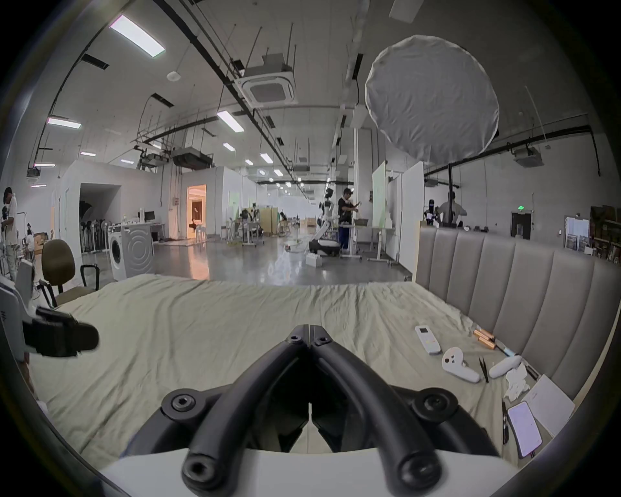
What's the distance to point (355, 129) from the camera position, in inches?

211.8 inches.

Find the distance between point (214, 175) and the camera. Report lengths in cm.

630.1 centimeters.

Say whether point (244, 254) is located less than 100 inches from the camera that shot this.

No.

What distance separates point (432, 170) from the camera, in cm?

746.3 centimeters.

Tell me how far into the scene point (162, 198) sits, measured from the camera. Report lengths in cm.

553.2 centimeters.

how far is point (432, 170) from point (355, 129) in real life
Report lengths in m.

5.063 meters.

